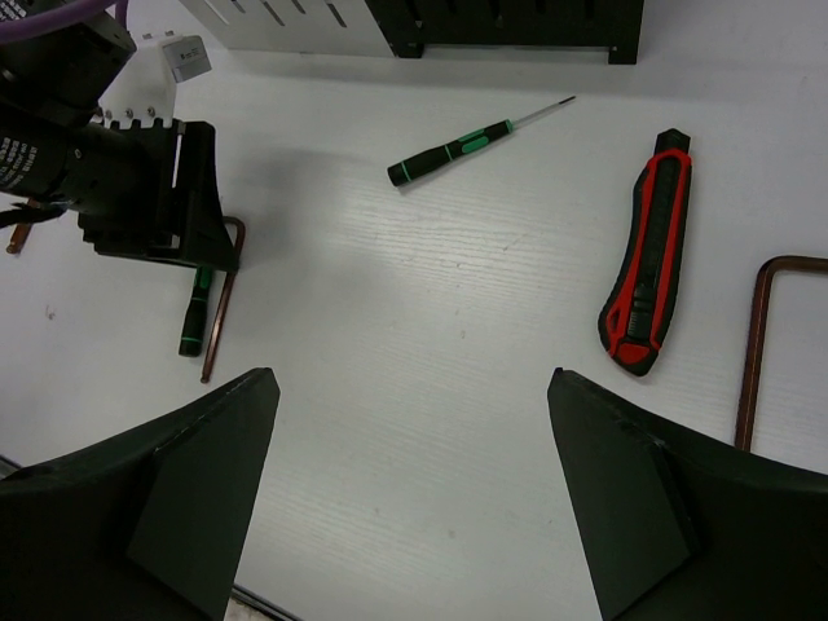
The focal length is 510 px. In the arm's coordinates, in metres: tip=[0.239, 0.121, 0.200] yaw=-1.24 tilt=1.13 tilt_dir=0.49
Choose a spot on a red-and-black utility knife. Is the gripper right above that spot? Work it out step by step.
Red-and-black utility knife: at (634, 322)
Going straight down, the gripper lands at: (512, 411)
Offset right in the image ~ 0.077 m
Offset up in the image ~ 0.050 m
Image right, in the arm's axes = (cos(yaw), sin(yaw)) = (cos(-1.24), sin(-1.24)) = (0.325, -0.946)
Image up, in the arm's axes = (-sin(yaw), cos(yaw)) = (0.946, 0.325)
Move = offset right * image right + offset up * image up = 0.077 * (0.325, -0.946) + 0.050 * (0.946, 0.325) = (0.072, -0.057) m
Goal = tip + move = (0.239, 0.121) + (0.072, -0.057) = (0.311, 0.064) m
Length of the move = sqrt(0.072**2 + (-0.057)**2) = 0.092 m
Lined up (within 0.02 m)? 0.092 >= 0.02, so no
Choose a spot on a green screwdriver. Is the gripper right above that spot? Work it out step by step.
Green screwdriver: at (435, 158)
Going straight down, the gripper lands at: (512, 411)
Offset right in the image ~ -0.045 m
Offset up in the image ~ 0.185 m
Image right, in the arm's axes = (cos(yaw), sin(yaw)) = (cos(-1.24), sin(-1.24)) = (0.325, -0.946)
Image up, in the arm's axes = (-sin(yaw), cos(yaw)) = (0.946, 0.325)
Move = offset right * image right + offset up * image up = -0.045 * (0.325, -0.946) + 0.185 * (0.946, 0.325) = (0.160, 0.103) m
Goal = tip + move = (0.239, 0.121) + (0.160, 0.103) = (0.399, 0.224) m
Length of the move = sqrt(0.160**2 + 0.103**2) = 0.190 m
Lined up (within 0.02 m)? 0.190 >= 0.02, so no
